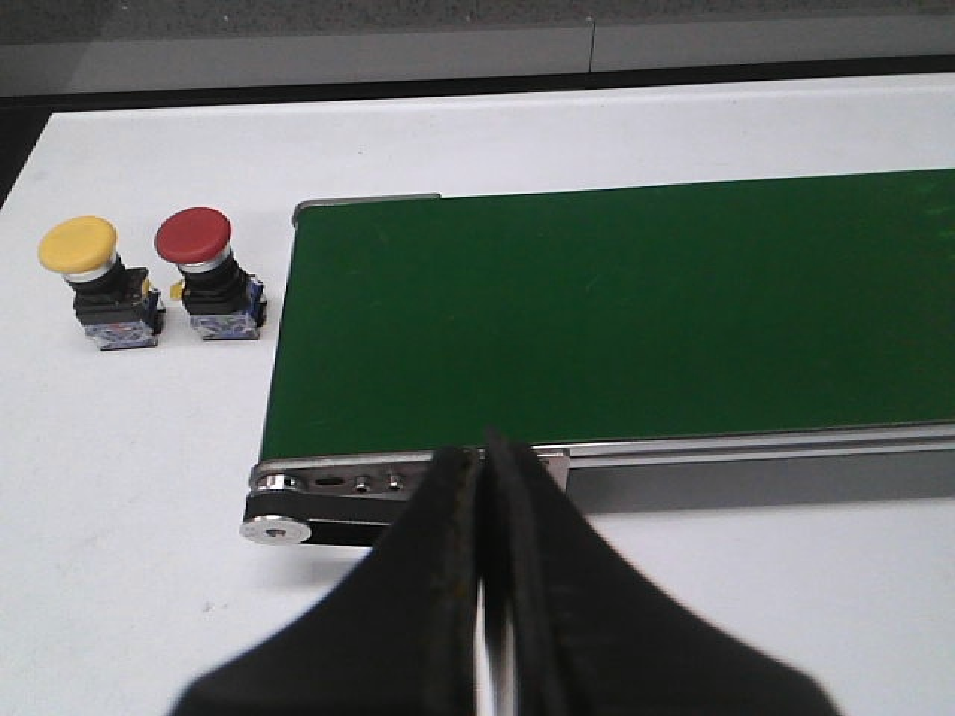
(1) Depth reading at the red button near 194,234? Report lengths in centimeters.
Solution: 37.6
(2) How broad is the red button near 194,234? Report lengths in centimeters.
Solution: 3.7
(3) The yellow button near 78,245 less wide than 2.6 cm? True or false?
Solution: false
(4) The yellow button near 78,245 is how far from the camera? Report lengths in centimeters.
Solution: 37.4
